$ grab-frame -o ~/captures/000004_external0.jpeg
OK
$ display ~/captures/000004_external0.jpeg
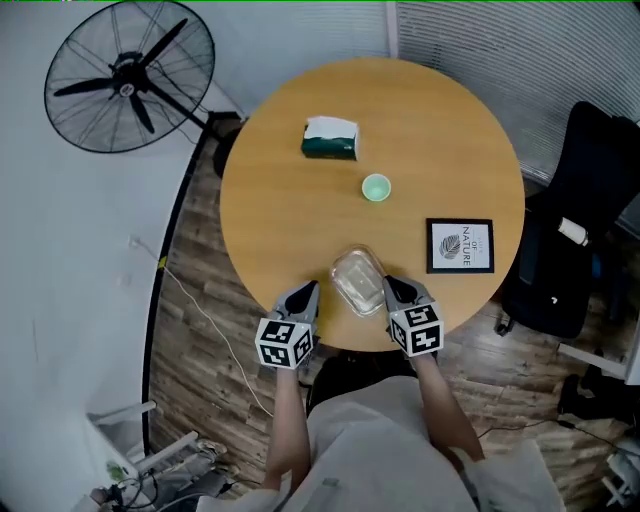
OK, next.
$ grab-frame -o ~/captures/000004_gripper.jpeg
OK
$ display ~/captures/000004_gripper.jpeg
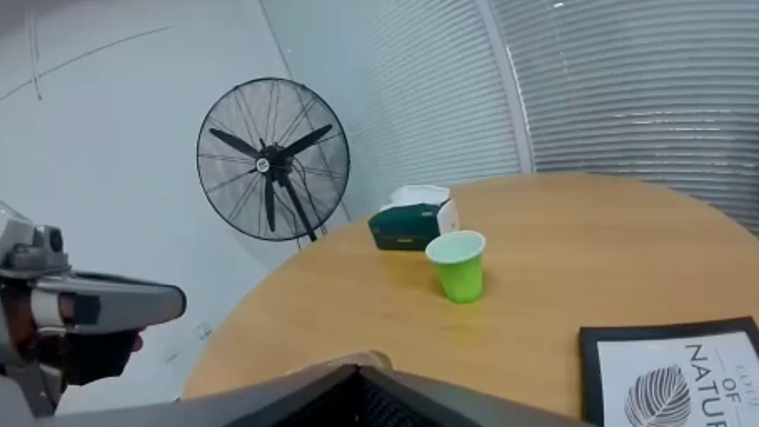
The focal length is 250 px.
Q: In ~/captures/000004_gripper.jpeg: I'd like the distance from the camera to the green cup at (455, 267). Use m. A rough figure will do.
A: 0.28
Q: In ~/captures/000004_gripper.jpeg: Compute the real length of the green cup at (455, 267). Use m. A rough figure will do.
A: 0.10
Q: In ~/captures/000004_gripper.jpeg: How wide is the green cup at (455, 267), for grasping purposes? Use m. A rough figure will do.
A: 0.06
